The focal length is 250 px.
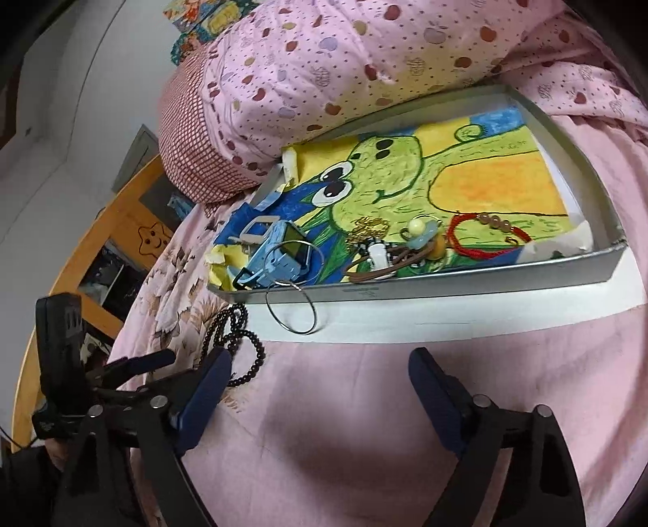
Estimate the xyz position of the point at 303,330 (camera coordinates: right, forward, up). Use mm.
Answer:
(-12, 184, -36)

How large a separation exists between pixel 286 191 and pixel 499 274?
30.5cm

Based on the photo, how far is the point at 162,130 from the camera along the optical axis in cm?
39.1

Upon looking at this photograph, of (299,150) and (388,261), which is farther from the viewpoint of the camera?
(299,150)

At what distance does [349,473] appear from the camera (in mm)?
104

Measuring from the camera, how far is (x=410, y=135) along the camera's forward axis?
243mm

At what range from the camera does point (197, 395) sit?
0.076m

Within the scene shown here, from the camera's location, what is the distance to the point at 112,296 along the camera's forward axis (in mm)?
1414

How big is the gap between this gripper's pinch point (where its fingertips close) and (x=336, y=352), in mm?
31

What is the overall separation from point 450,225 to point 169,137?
506 millimetres

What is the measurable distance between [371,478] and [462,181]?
217mm

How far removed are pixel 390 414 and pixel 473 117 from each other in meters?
0.303

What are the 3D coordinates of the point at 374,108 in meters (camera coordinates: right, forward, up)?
(0.064, 0.232, 0.201)

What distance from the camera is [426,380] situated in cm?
8.8

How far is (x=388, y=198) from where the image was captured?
21.0 centimetres

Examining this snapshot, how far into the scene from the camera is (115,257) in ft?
4.851

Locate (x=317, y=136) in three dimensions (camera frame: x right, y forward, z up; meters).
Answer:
(-0.003, 0.304, 0.203)

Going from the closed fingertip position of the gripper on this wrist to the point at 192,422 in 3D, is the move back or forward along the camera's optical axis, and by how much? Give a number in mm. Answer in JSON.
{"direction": "back", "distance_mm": 62}

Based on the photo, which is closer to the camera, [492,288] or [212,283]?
[492,288]

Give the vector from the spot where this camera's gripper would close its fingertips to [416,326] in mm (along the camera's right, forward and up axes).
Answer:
(56, 8, 11)

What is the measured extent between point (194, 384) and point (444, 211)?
18.8cm

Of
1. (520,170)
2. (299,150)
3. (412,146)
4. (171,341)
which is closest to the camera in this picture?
(520,170)

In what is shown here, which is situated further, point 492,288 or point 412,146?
point 412,146

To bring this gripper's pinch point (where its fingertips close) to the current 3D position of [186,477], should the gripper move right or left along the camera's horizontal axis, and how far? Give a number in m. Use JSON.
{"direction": "left", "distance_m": 0.035}

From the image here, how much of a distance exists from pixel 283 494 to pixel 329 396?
74mm

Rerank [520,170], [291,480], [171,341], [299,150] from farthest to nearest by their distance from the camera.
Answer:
[299,150] > [171,341] > [520,170] > [291,480]

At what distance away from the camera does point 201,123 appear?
0.985ft
